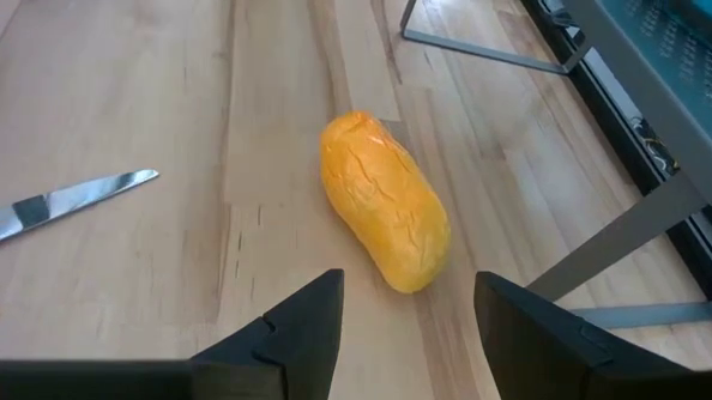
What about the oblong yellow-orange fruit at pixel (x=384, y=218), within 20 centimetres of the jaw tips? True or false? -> True.
